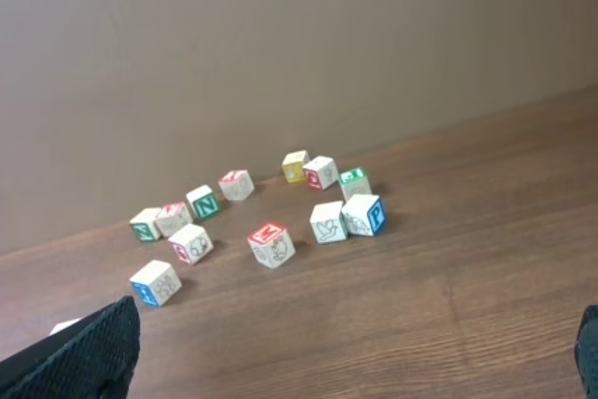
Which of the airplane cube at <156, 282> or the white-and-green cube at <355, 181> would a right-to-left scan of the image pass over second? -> the airplane cube
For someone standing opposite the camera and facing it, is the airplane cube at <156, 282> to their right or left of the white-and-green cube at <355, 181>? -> right
